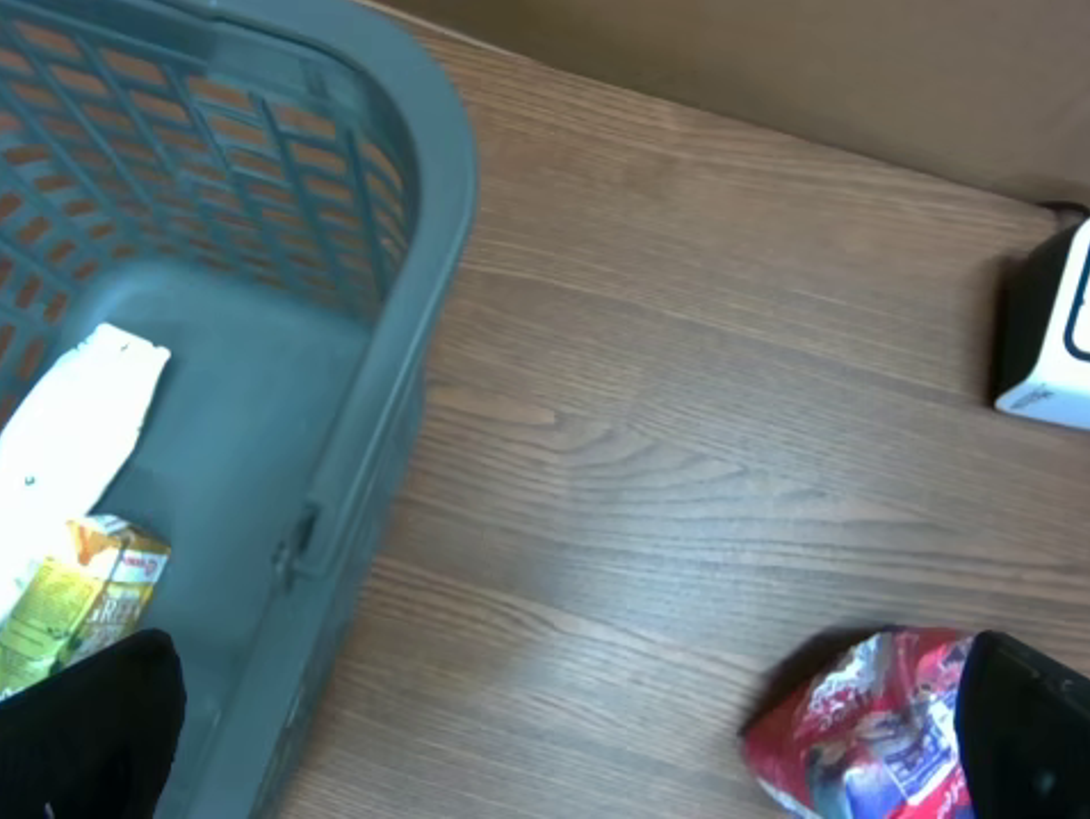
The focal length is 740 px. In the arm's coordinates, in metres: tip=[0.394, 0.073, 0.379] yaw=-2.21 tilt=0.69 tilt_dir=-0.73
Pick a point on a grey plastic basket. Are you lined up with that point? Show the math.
Grey plastic basket: at (172, 169)
Going straight down, the gripper lands at: (508, 604)
Gap right in the image ≈ -0.169 m
Gap up in the image ≈ 0.204 m
Image right, in the arm's axes = (cos(yaw), sin(yaw)) = (cos(-2.21), sin(-2.21)) = (-0.597, -0.803)
Image up, in the arm's axes = (-sin(yaw), cos(yaw)) = (0.803, -0.597)
Move = gap right × image right + gap up × image up = -0.169 × (-0.597, -0.803) + 0.204 × (0.803, -0.597) = (0.265, 0.014) m
New position = tip + move = (0.394, 0.073) + (0.265, 0.014) = (0.659, 0.087) m
Distance to move = √(0.265² + 0.014²) = 0.265 m
Lined up (within 0.02 m)? 0.265 ≥ 0.02, so no
